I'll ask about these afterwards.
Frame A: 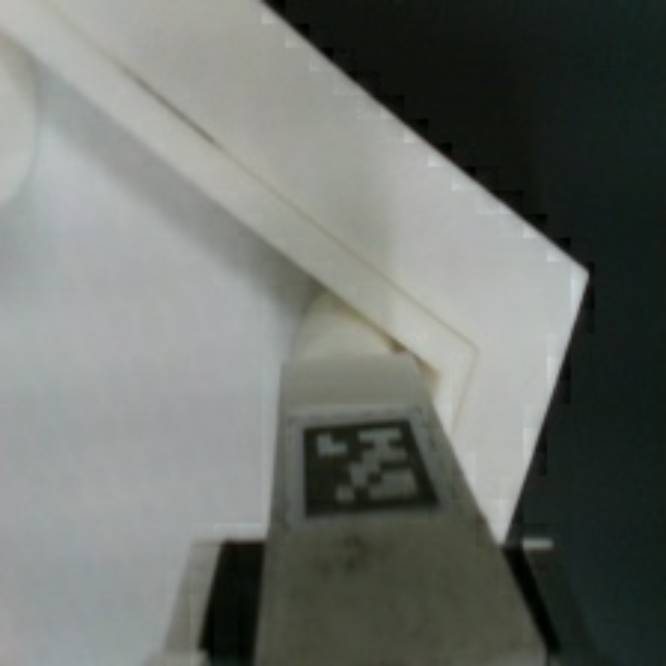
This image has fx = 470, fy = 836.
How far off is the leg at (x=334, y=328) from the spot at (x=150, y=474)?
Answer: 2.9 inches
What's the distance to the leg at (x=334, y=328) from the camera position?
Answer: 4.8 inches
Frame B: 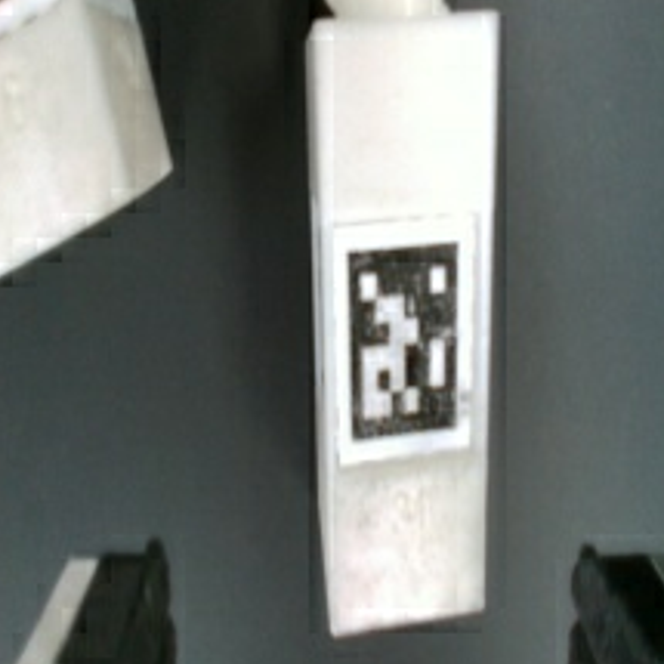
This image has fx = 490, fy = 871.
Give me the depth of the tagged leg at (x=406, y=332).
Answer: 3.3 inches
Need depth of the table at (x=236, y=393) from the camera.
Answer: 4.5 inches
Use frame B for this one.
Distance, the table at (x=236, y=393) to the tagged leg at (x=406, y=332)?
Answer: 1.9 inches
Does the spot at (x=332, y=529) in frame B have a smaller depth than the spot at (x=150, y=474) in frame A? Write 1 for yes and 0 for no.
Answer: 1
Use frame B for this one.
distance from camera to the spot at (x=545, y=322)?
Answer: 4.7 inches
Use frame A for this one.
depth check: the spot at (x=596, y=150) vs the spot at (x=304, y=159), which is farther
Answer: the spot at (x=596, y=150)
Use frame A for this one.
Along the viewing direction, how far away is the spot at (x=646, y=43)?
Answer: 5.2 inches
